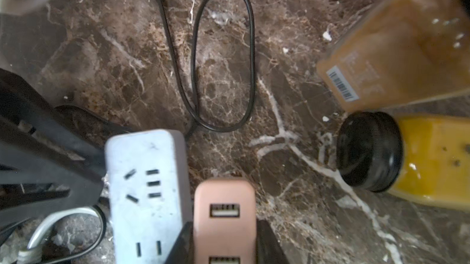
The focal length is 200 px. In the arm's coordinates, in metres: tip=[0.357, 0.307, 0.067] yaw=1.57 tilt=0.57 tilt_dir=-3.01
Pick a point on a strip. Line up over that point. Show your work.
Strip: pixel (145, 188)
Where the gripper would land: (227, 232)
Gap right in the picture: about -0.051 m
Gap up in the picture: about 0.014 m
Picture right, in the arm's axes = (cos(yaw), sin(yaw)) = (cos(1.57), sin(1.57)) = (0.001, 1.000)
Picture up, in the arm's axes = (-sin(yaw), cos(yaw)) = (-1.000, 0.001)
Move = gap right * picture right + gap up * picture up = -0.051 * (0.001, 1.000) + 0.014 * (-1.000, 0.001) = (-0.014, -0.051) m
Target = tip + move = (0.357, 0.307) + (-0.014, -0.051) = (0.343, 0.256) m
Distance to move = sqrt((-0.014)^2 + (-0.051)^2) = 0.053 m
Lined up already (within 0.02 m)? 0.053 >= 0.02, so no
